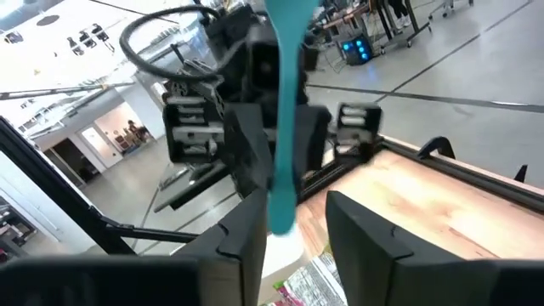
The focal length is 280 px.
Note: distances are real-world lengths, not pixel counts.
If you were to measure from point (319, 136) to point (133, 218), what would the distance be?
3881mm

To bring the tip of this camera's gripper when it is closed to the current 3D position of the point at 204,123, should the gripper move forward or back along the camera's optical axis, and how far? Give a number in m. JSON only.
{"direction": "forward", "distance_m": 0.130}

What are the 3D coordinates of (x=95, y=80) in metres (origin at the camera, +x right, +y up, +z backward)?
(-2.696, 1.132, -4.163)

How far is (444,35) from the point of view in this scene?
4.05 m

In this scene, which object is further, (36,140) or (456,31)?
(36,140)

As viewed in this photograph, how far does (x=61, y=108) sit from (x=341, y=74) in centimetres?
467.3

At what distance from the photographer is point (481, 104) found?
2.28 metres

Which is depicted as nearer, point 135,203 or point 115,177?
point 135,203

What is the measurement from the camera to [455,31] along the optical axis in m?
3.95

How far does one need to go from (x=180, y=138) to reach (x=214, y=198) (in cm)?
300.1

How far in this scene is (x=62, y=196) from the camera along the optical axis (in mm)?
611

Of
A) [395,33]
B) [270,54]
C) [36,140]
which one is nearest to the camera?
[270,54]

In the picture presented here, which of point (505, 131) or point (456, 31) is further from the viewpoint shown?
point (456, 31)

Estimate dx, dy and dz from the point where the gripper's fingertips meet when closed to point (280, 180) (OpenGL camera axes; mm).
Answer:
(-6, 4, -45)

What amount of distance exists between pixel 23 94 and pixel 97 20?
1428 millimetres

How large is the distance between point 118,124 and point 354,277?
5.44m

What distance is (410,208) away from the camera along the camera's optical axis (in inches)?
21.33

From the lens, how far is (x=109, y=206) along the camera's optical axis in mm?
4182

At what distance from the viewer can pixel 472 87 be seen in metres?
2.57

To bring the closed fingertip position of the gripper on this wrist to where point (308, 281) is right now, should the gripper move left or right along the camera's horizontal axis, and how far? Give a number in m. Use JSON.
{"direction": "right", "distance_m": 0.034}

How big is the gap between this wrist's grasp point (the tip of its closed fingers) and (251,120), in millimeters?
110

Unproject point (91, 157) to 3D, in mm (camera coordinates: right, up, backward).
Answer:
(-3187, -50, -4809)

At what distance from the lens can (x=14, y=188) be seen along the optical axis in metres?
3.33

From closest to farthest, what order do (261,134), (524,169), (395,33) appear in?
(261,134), (524,169), (395,33)

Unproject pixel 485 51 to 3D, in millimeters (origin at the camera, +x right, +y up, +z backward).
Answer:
(2353, 1144, -3026)

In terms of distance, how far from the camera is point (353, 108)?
248 mm

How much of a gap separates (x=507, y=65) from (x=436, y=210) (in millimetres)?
2949
